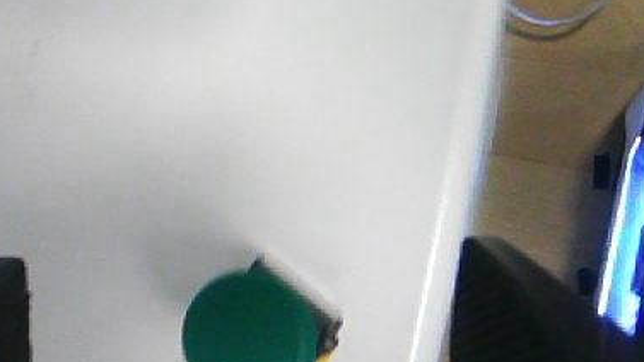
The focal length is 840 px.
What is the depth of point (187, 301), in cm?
31.6
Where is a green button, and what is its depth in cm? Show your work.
Position in the image: (250, 326)
Opposite edges: (183, 337), (316, 337)
Size in pixels = 316 - 183 = 133 px
Physical size ≈ 3.8 cm
Distance = focal length · physical size / size in pixels = 840 · 3.8 / 133 = 24.0 cm
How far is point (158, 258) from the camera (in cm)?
32.1
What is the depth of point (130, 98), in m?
0.333
